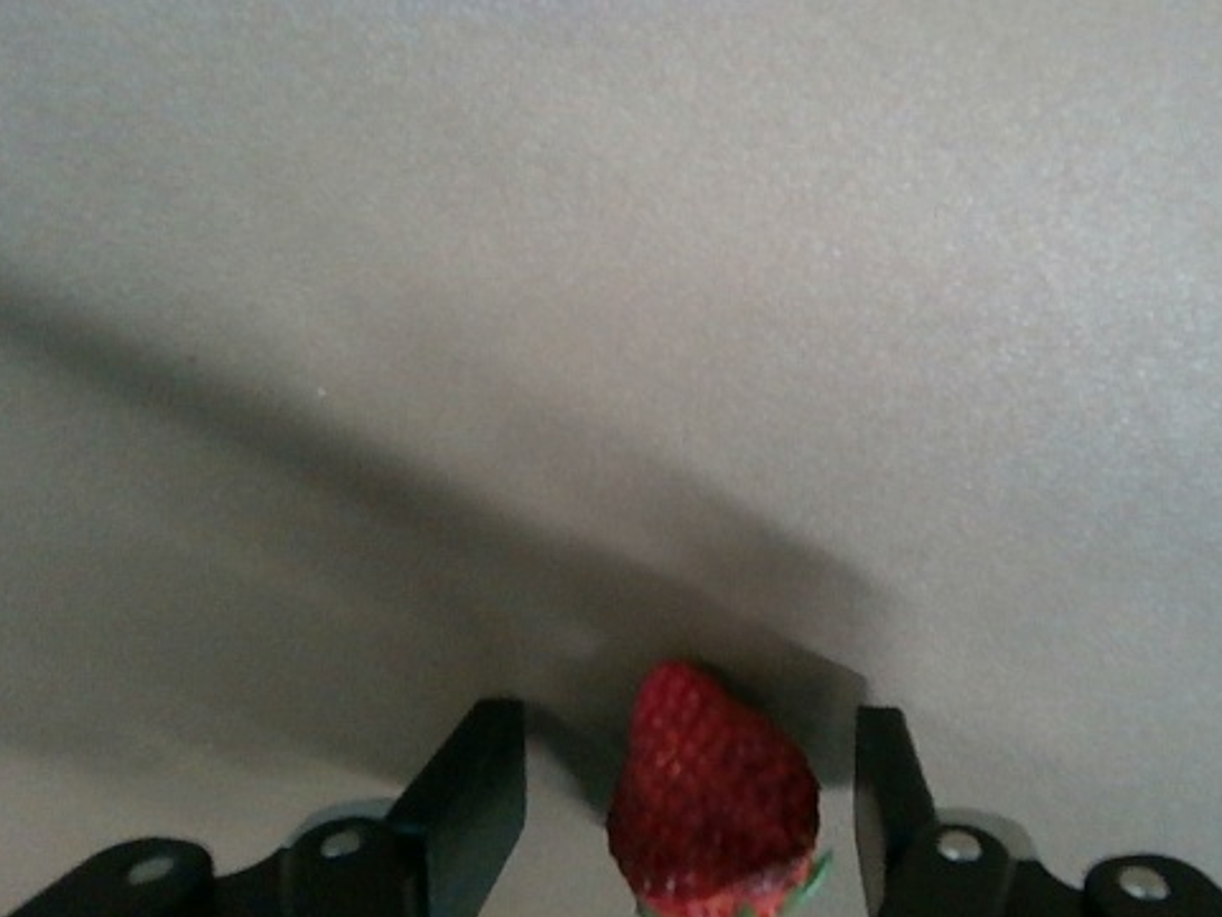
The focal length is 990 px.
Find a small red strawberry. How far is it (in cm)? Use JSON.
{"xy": [711, 821], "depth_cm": 13.1}
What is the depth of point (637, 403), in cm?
13.6
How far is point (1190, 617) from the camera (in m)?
0.154
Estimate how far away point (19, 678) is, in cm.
13.9
